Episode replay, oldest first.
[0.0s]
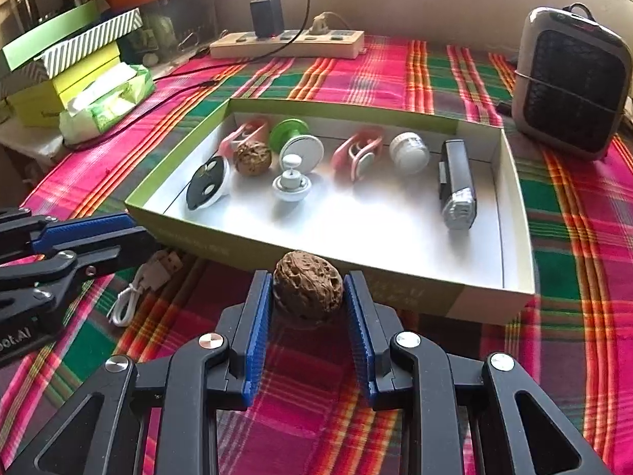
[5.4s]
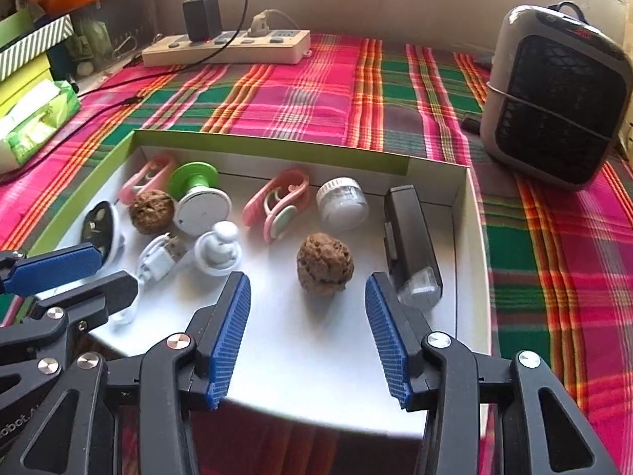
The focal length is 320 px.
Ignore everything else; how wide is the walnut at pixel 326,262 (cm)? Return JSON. {"result_cm": 2.7}
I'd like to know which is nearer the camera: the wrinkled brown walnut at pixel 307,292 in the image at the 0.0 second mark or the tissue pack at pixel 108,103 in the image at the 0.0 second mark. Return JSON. {"result": "wrinkled brown walnut"}
